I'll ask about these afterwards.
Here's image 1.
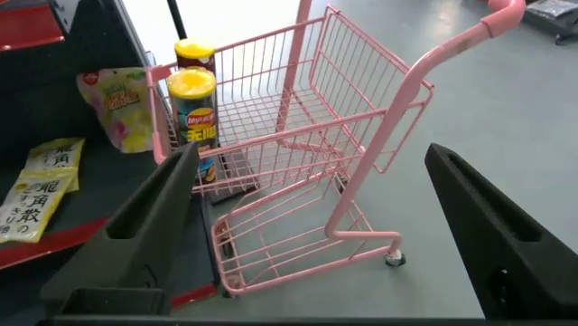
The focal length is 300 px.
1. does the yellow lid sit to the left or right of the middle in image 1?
Left
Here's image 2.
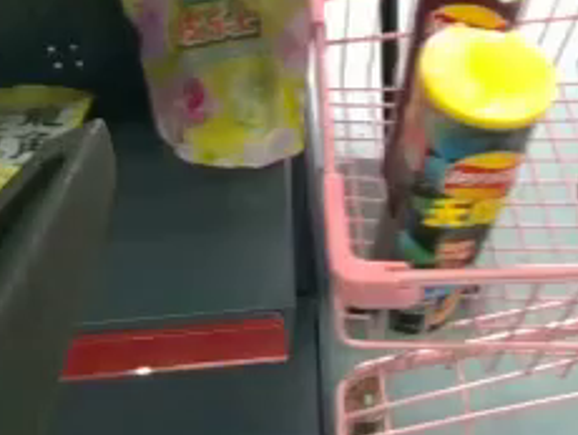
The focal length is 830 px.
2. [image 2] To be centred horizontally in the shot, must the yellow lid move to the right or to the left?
Left
